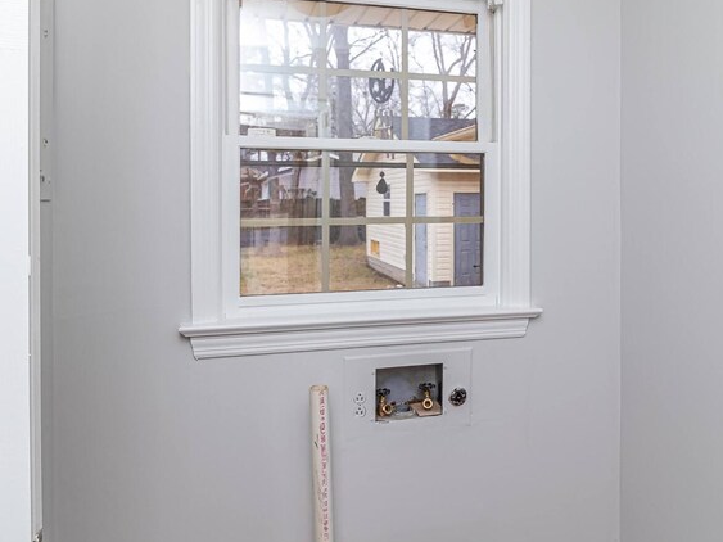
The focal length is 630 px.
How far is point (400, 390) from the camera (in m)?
1.915
